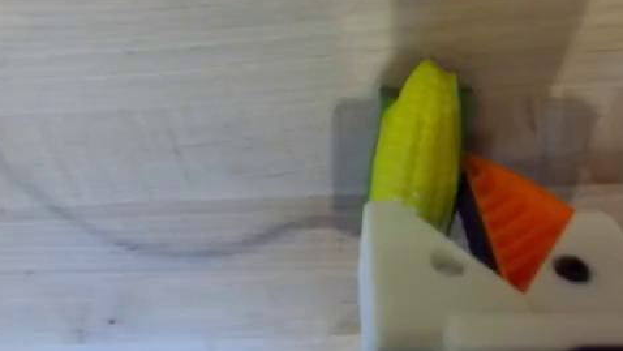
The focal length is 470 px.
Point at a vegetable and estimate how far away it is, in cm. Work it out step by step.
Location: (419, 144)
Edges: (378, 137), (460, 149)
Apparent size = sqrt((460 - 378)**2 + (149 - 137)**2) = 83 px
Actual size ~ 3.1 cm
Distance from the camera = focal length * actual size / apparent size = 470 * 3.1 / 83 = 17.6 cm
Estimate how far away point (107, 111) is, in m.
0.193
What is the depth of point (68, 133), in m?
0.198
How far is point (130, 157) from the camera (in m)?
0.203
